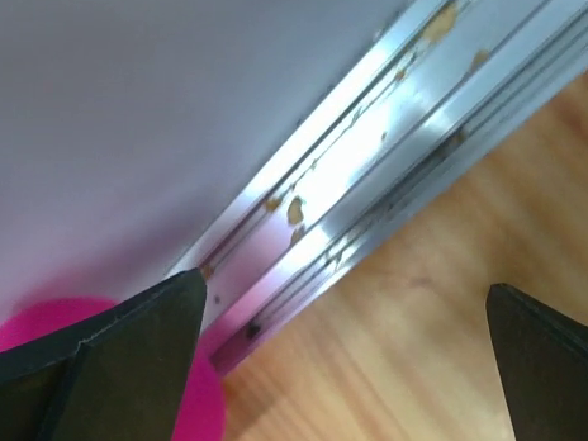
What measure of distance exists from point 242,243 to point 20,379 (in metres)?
0.163

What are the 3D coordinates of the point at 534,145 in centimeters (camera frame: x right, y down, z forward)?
(6.8, -2.1, 13.4)

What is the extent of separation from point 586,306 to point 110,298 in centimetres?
19.2

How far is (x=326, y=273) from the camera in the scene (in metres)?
0.174

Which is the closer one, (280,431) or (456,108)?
(456,108)

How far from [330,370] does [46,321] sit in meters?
0.102

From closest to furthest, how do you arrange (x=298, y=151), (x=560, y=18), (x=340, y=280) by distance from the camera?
1. (x=560, y=18)
2. (x=340, y=280)
3. (x=298, y=151)

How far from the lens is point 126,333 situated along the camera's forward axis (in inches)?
4.09

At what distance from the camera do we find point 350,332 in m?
0.171

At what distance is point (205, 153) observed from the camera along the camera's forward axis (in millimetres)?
176

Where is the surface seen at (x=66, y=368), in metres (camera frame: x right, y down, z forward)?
(-0.037, 0.024, 0.084)

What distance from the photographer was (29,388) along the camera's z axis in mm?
74

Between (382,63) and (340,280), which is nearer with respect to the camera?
(340,280)

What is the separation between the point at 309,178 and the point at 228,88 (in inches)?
2.93

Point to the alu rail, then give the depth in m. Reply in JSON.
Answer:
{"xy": [439, 86], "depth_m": 0.182}

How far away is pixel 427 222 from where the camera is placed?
0.497 ft

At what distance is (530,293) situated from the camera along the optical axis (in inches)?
5.58

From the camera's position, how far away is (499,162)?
13.9 cm
